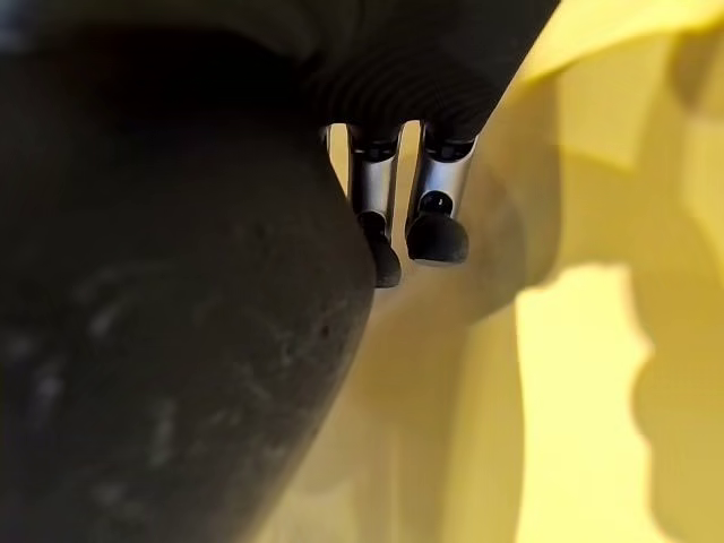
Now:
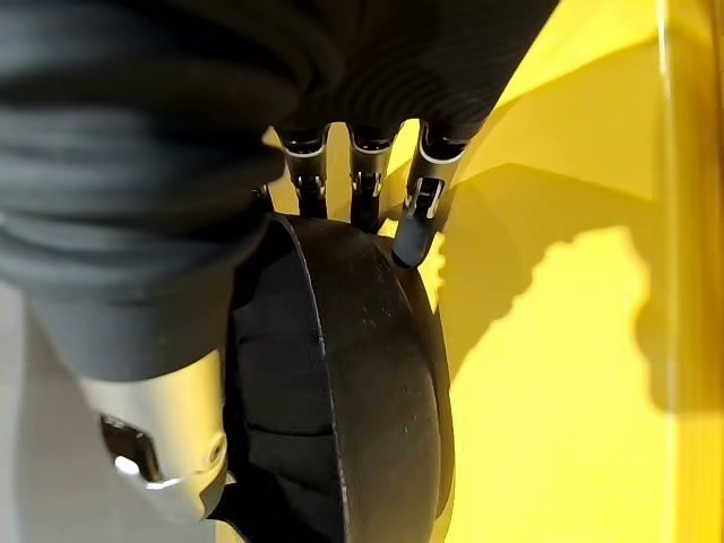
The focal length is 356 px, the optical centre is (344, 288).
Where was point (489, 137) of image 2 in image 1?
[676, 112]
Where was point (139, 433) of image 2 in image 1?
moved
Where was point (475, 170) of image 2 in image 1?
[644, 161]
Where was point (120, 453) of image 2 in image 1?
on the gripper
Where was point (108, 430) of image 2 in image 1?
on the gripper
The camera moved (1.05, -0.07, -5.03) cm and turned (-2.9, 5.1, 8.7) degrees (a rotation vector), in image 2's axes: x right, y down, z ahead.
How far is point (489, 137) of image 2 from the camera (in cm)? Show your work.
Match in image 1: (676, 112)
Lens distortion: small
Corrected for the turn = (676, 112) rotated by (2.9, -5.1, -8.7) degrees = (600, 58)
Shift in x = 600 - 489 = 111 px
Pixels from centre = 600 - 344 = 256 px
Depth = (focal length · move right - pixels from centre · move ahead) / shift = (356 · 1.05 - 256 · (-5.03)) / 111 = (373.8 - (-1287.68)) / 111 = 1661.48 / 111 = 15.0 cm
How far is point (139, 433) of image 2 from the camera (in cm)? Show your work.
Match in image 1: it moved, so can't triangulate
Estimated depth ≈ 7.2 cm
